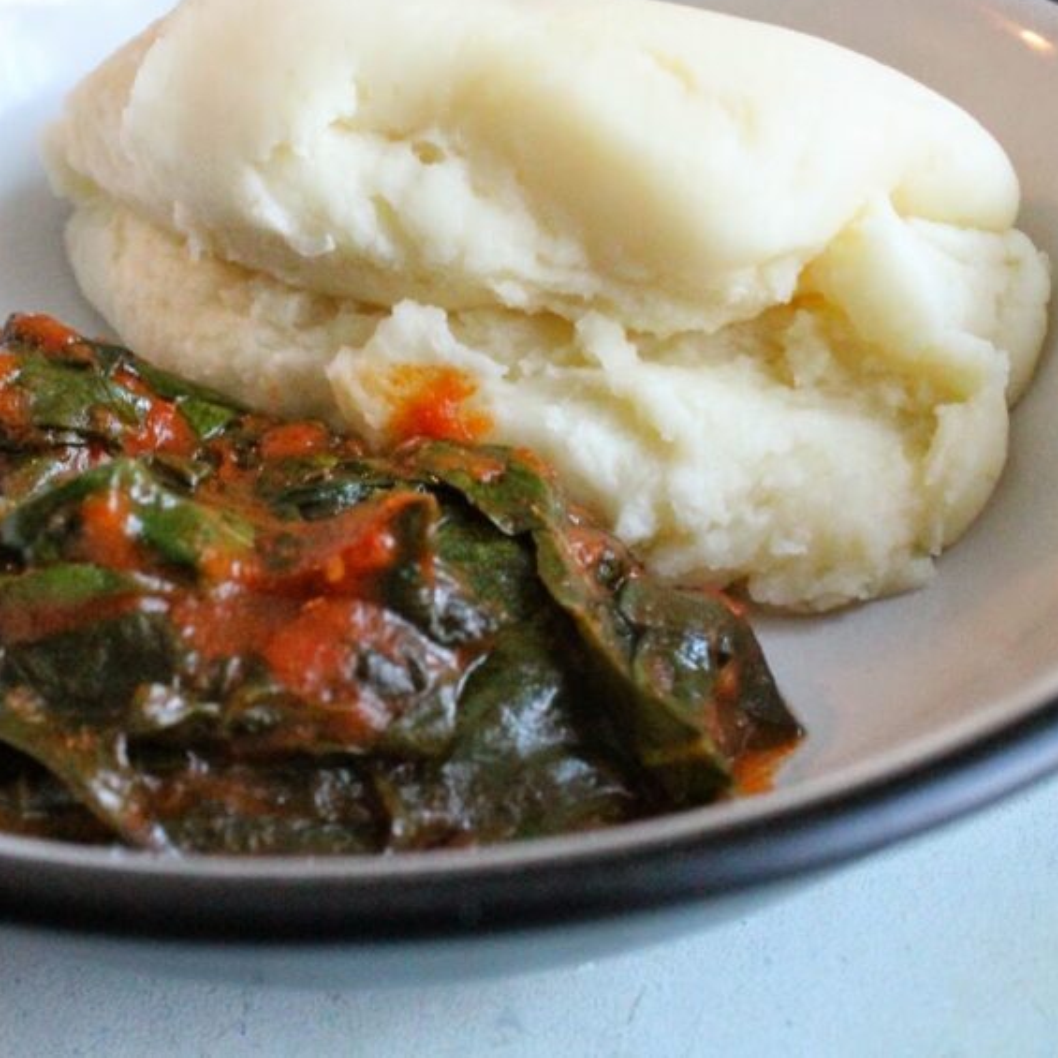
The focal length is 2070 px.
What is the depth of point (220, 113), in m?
0.273
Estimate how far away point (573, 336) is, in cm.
26.9
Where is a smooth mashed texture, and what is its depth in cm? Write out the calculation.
Location: (575, 251)
Endpoints: (70, 105), (1021, 382)
Span in pixels = sqrt((1021 - 70)**2 + (382 - 105)**2) = 991 px
True span ~ 12.6 cm
Depth = focal length * true span / span in pixels = 2070 * 12.6 / 991 = 26.3 cm
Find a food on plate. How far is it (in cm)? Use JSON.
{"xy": [199, 615], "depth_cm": 21.6}
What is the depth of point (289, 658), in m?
0.213
